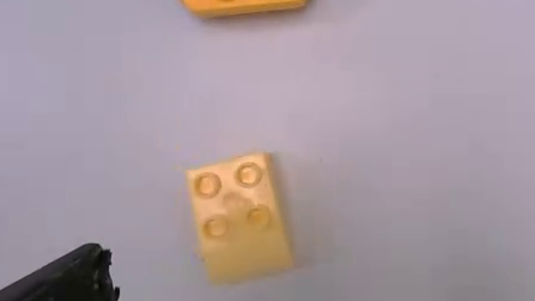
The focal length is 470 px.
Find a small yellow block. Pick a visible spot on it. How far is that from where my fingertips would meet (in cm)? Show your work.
Where the fingertips would meet: at (338, 270), depth ≈ 9.5 cm
Small yellow block: at (239, 221), depth ≈ 17.5 cm
Ahead = object depth - fingertip depth = 17.5 - 9.5 = 8.0 cm
Right of the fingertips ≈ -3.6 cm
Down from the fingertips ≈ 1.1 cm
Total distance = √(ahead² + right² + down²) = √(8.0² + (-3.6)² + 1.1²) = 8.8 cm
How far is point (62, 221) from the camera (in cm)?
19.4
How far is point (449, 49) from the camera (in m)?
0.207
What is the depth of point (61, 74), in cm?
20.3
